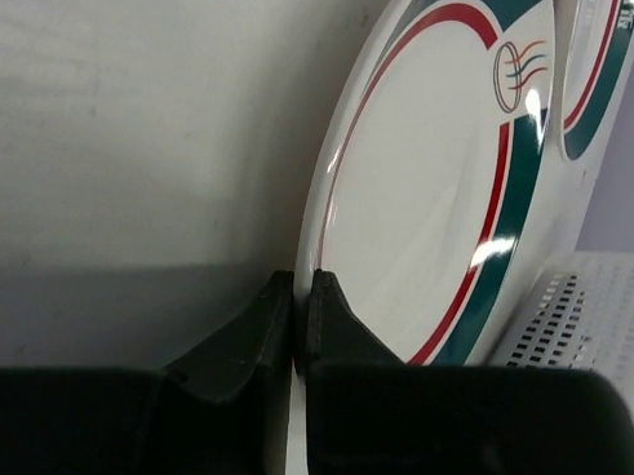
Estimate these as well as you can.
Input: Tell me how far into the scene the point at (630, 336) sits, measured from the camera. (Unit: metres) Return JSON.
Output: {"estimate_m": 0.358}
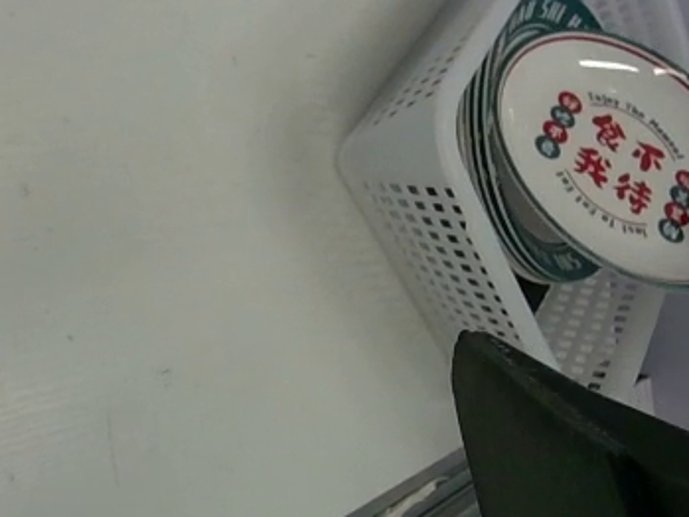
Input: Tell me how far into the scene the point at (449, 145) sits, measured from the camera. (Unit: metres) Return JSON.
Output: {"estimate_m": 0.370}
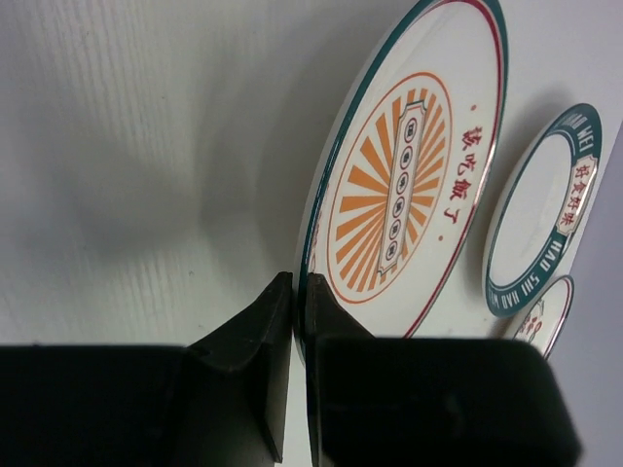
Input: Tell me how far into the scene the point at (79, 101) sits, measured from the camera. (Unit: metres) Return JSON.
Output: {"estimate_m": 0.116}
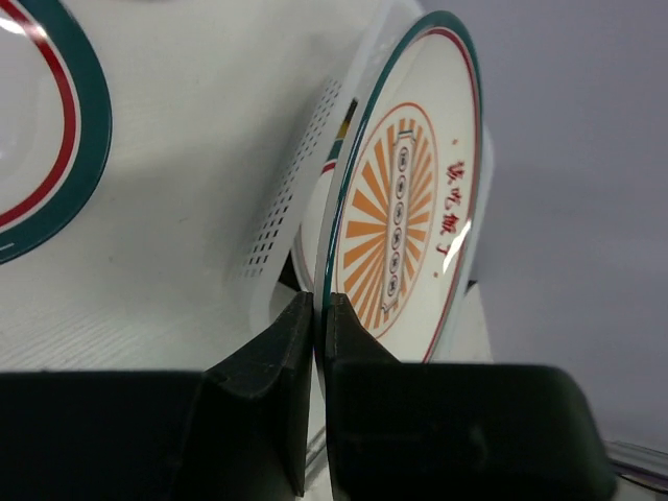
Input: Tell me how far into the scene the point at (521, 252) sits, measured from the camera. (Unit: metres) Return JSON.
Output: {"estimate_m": 0.637}
